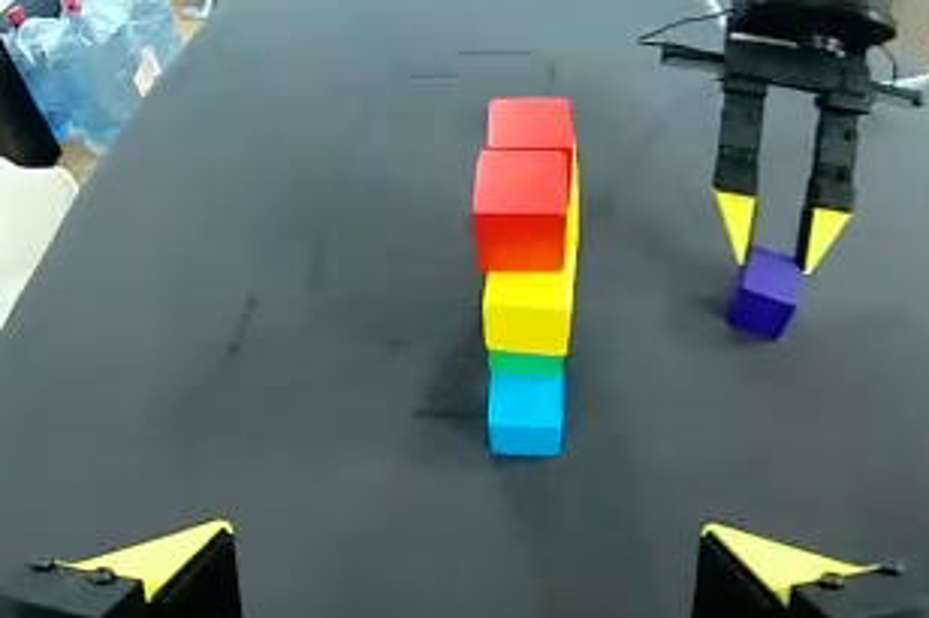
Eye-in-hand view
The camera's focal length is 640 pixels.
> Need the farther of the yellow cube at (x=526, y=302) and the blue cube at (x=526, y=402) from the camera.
the blue cube
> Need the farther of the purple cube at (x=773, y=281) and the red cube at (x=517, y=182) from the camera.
the purple cube
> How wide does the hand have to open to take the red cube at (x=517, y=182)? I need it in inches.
It's about 1.2 inches across.
